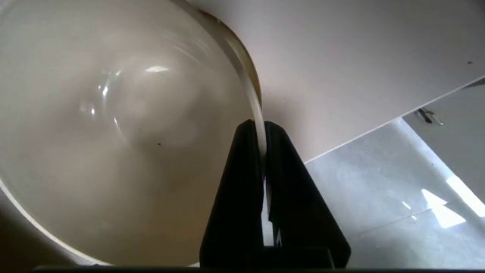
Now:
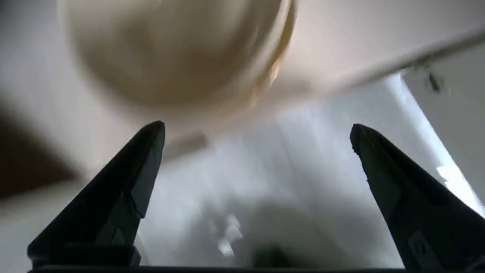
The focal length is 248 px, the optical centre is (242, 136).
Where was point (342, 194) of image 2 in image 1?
[359, 230]
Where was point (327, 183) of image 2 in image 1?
[342, 220]
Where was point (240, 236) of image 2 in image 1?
out of view
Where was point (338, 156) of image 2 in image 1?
[348, 191]
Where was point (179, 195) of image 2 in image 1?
hidden
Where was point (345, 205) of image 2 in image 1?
[364, 241]
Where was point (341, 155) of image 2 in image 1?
[351, 190]
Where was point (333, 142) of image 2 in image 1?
[339, 176]
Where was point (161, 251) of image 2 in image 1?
out of view
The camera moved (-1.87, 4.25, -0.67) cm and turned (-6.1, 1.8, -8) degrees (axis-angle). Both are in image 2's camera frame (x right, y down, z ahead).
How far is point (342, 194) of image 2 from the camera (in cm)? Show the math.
Same point in image 1: (359, 230)
Lens distortion: small
With the camera's turn undone = (359, 230) rotated by (6.1, -1.8, 8) degrees = (334, 214)
Disparity in y = 214 − 194 = 20 px
Pixels from centre = 214 − 136 = 78 px
Depth = (focal length × move down − pixels from centre × move ahead) ÷ disparity = (248 × 4.25 − 78 × (-0.67)) ÷ 20 = (1054 − (-52.26)) ÷ 20 = 1106.26 ÷ 20 = 55.3 cm
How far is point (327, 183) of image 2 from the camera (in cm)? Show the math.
Same point in image 1: (342, 220)
Lens distortion: small
With the camera's turn undone = (342, 220) rotated by (6.1, -1.8, 8) degrees = (320, 203)
Disparity in y = 203 − 183 = 20 px
Pixels from centre = 203 − 136 = 67 px
Depth = (focal length × move down − pixels from centre × move ahead) ÷ disparity = (248 × 4.25 − 67 × (-0.67)) ÷ 20 = (1054 − (-44.89)) ÷ 20 = 1098.89 ÷ 20 = 54.9 cm
